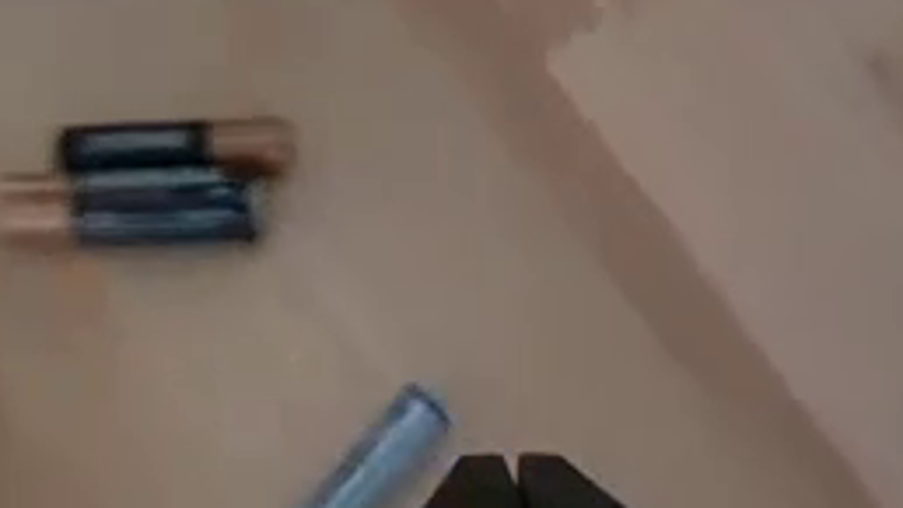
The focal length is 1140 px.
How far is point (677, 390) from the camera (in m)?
0.196
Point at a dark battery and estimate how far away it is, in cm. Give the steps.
Pixel: (246, 145)
Edge pixels: (57, 147), (295, 147)
Apparent span = 295 - 57 = 238 px
Physical span ~ 4.3 cm
Distance = focal length * physical span / apparent span = 1140 * 4.3 / 238 = 20.6 cm
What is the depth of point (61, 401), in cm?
20.6
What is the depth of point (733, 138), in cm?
20.5
